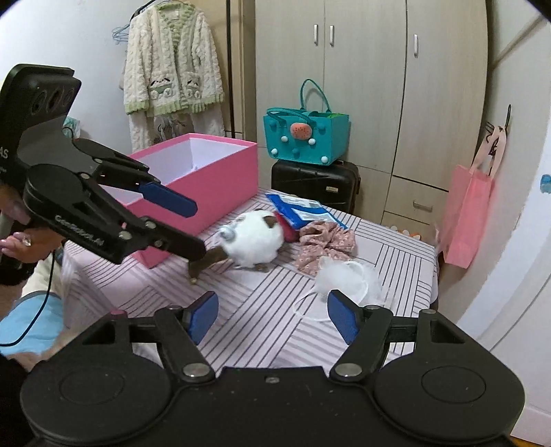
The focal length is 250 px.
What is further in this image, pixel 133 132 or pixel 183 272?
pixel 133 132

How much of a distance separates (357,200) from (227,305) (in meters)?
1.028

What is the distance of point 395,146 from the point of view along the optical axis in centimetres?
94.7

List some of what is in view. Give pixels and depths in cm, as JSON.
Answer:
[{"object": "black hard-shell suitcase", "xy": [315, 181], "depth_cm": 98.7}, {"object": "pink paper gift bag", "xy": [465, 217], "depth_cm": 54.3}]

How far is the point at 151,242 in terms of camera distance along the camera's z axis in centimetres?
14.8

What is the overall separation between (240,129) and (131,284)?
1.310 meters

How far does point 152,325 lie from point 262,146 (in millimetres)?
1301

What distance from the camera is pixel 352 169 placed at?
3.301ft

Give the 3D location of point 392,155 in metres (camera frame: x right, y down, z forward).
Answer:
(0.518, -0.355, 0.974)

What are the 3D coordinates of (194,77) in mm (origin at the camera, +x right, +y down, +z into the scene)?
(-408, -859, 1134)

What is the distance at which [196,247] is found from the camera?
0.579 feet

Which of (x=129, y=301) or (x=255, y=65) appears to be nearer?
(x=129, y=301)

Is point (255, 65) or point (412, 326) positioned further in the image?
point (255, 65)

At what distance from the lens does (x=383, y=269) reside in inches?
13.82

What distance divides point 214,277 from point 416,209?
103.7 cm

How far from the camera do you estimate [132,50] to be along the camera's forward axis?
839 millimetres

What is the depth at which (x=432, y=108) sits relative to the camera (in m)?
0.774

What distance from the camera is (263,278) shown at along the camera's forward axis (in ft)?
1.105
